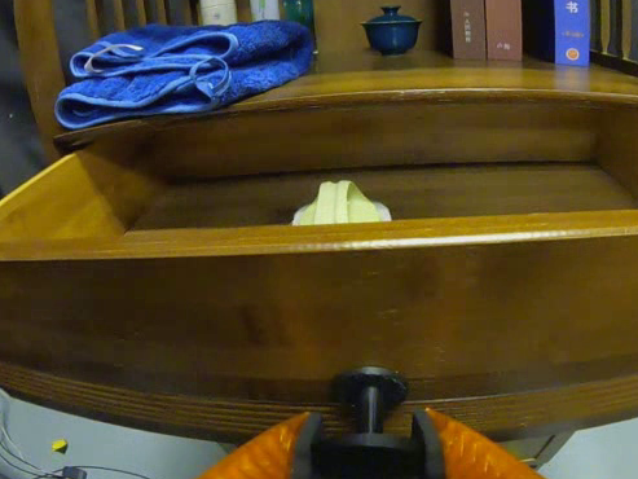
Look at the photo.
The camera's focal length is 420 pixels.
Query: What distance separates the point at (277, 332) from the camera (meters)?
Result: 0.129 meters
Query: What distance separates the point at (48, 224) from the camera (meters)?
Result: 0.271 meters
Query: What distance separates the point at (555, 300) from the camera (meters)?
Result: 0.109 meters
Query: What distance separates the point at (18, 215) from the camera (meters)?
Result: 0.239 meters
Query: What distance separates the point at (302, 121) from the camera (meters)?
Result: 0.388 meters
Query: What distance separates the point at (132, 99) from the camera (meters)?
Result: 0.268 meters
